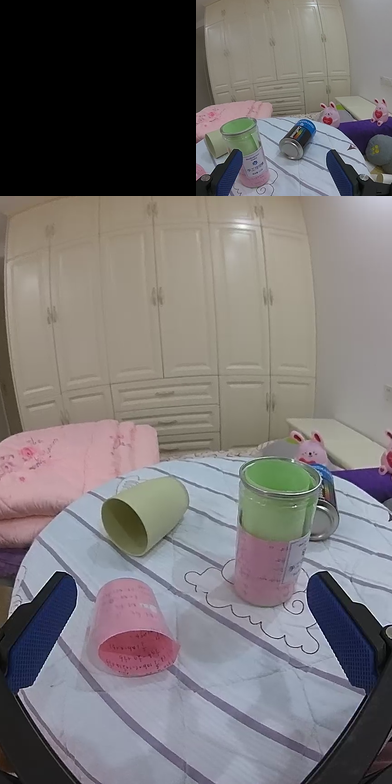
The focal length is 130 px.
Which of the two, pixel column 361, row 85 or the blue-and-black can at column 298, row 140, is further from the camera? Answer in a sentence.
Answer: Out of pixel column 361, row 85 and the blue-and-black can at column 298, row 140, the one further from the camera is pixel column 361, row 85.
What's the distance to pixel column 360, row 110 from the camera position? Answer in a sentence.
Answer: The image puts pixel column 360, row 110 at a depth of 48.1 inches.
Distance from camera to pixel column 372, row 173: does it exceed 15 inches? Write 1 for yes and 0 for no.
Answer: 1
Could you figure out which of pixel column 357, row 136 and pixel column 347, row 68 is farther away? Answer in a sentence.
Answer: Of the two, pixel column 357, row 136 and pixel column 347, row 68, the farther is pixel column 347, row 68.
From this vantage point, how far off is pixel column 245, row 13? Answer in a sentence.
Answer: The image puts pixel column 245, row 13 at a depth of 70.3 inches.
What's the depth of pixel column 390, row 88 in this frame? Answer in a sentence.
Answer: The depth of pixel column 390, row 88 is 41.2 inches.
